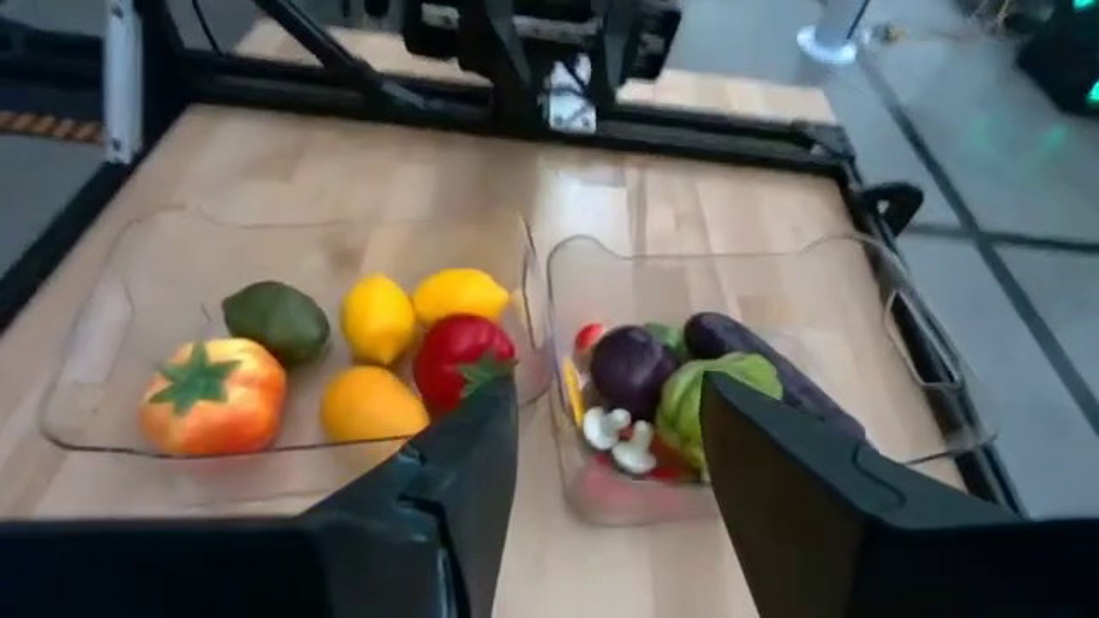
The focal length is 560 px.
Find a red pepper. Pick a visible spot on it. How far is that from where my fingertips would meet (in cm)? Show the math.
Where the fingertips would meet: pixel (602, 406), depth ≈ 10.9 cm
Red pepper: pixel (459, 357), depth ≈ 35.5 cm
Forward = object depth − fingertip depth = 35.5 − 10.9 = 24.6 cm
Right of the fingertips ≈ -6.7 cm
Down from the fingertips ≈ 1.1 cm
Straight-line distance = √(forward² + right² + down²) = √(24.6² + (-6.7)² + 1.1²) = 25.5 cm
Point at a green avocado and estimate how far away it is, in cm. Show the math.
Pixel: (275, 318)
Opposite edges: (233, 293), (324, 348)
Size in the image = √((324 − 233)² + (348 − 293)²) = 106 px
Real size ≈ 7.4 cm
Depth = focal length × real size / size in the image = 560 × 7.4 / 106 = 39.1 cm
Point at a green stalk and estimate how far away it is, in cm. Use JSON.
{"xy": [212, 393], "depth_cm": 32.6}
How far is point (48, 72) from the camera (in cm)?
56.7
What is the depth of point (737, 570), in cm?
35.9
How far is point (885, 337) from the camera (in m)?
0.49
